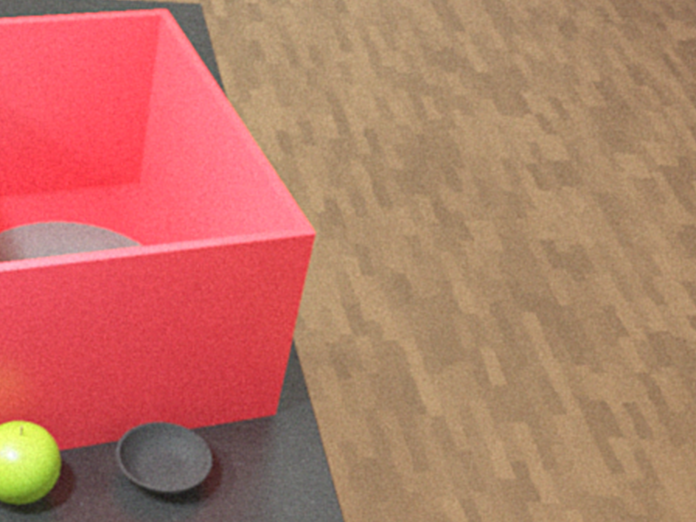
Q1. How much distance lies between the point at (48, 232) and the bowl at (163, 457), point to point?
A1. 0.34 m.

Q2. Tell me which of the point at (90, 93) and the bowl at (163, 457) is more distant from the lens.
A2. The point at (90, 93).

Q3. which one is more distant the point at (313, 351) or the point at (48, 232)
A3. The point at (313, 351).

Q4. What's the range from the camera to the point at (182, 233)?
A4. 1.59 m.

Q5. Can you tell how far the point at (233, 204) is from the camera?
A5. 1.45 m.

Q6. Find the distance between the point at (76, 219) and the camera.
A6. 1.63 m.

Q7. What's the camera's distance to the point at (149, 179)?
A7. 1.67 m.

